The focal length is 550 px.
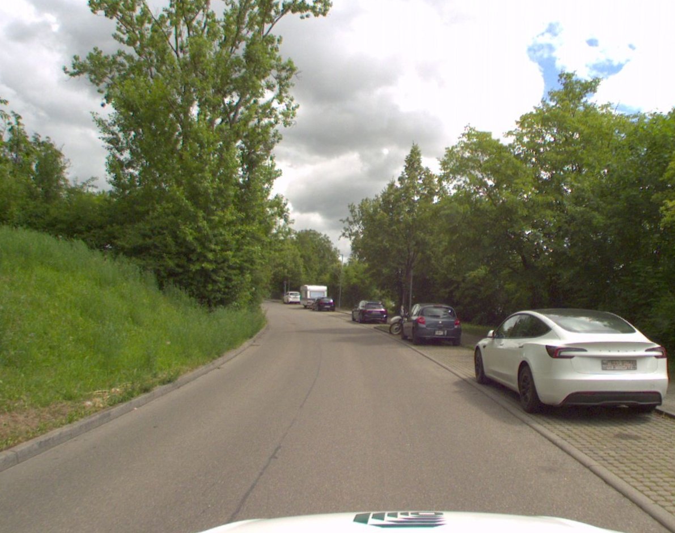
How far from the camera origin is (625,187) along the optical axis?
13277 millimetres

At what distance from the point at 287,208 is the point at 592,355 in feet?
75.4

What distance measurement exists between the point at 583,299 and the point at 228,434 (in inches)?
581

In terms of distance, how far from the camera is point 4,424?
629cm

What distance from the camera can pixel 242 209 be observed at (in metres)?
24.2

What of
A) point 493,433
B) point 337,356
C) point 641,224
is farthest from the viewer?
point 337,356

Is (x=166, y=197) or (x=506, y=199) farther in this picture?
(x=166, y=197)

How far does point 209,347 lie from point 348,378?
422 centimetres

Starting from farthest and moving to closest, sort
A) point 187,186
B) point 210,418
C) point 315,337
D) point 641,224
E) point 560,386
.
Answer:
point 187,186 > point 315,337 > point 641,224 > point 210,418 > point 560,386

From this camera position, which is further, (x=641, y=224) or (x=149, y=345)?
(x=641, y=224)

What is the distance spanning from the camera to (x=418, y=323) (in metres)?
19.0

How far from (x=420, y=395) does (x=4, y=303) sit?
7.65 m

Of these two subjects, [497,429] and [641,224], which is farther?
[641,224]

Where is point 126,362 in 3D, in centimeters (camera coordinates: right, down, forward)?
(-380, 175, 1036)

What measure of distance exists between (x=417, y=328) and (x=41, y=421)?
13905 mm

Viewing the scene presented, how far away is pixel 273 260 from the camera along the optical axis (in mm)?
31063

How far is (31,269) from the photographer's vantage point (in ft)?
44.8

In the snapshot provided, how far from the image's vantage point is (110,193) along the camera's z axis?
23096 mm

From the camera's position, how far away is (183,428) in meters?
7.00

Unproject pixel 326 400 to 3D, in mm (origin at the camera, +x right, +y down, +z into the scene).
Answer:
(-142, 2137, 8798)

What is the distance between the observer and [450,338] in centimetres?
1940

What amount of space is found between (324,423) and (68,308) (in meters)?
7.46

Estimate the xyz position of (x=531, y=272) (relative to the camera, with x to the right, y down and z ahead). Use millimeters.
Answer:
(7037, 216, 19155)
